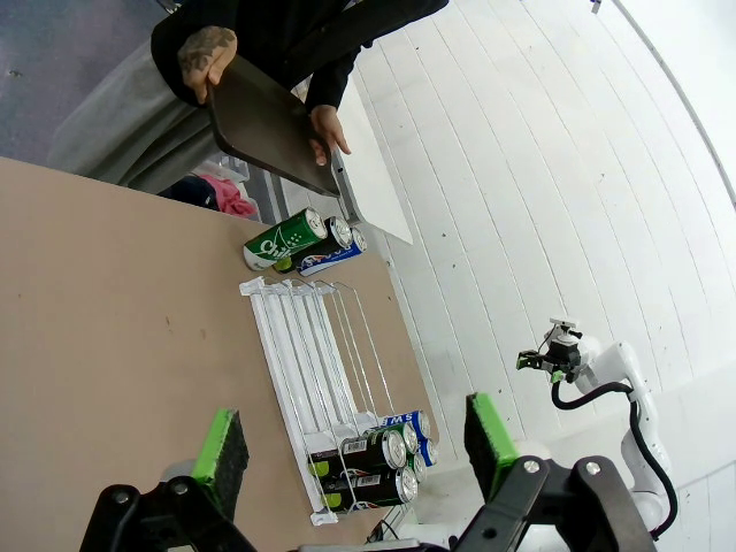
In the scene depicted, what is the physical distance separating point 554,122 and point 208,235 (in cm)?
203.9

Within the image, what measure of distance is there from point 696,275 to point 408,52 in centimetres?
208.7

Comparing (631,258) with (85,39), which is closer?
(85,39)

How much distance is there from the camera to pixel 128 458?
1.097ft

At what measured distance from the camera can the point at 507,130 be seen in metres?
2.071

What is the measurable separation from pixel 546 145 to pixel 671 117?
79.1 cm

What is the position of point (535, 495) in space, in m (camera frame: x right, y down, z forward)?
(0.036, 0.046, 0.076)

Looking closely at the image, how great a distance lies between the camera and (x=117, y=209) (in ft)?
1.389

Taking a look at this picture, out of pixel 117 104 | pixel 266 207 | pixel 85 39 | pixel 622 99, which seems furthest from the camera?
pixel 266 207

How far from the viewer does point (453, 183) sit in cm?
215.6

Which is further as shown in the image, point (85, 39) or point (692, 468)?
point (692, 468)

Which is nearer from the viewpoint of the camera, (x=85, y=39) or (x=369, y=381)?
(x=369, y=381)

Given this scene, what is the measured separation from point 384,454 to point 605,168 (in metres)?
1.987

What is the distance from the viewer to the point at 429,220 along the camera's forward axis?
7.180 feet

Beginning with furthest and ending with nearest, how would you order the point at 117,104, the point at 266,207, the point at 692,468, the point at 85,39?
1. the point at 266,207
2. the point at 692,468
3. the point at 85,39
4. the point at 117,104

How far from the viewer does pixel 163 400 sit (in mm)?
402

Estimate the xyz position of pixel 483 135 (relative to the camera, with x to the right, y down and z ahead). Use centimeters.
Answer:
(63.4, -79.2, 211.7)

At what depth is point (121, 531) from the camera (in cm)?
7.5

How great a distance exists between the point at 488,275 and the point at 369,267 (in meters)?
1.132

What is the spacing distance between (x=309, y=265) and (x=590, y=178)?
1.792 m

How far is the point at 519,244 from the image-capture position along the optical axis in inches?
79.24

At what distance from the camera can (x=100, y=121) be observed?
0.663 metres

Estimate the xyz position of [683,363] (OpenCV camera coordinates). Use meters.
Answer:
(1.585, 0.414, 1.634)
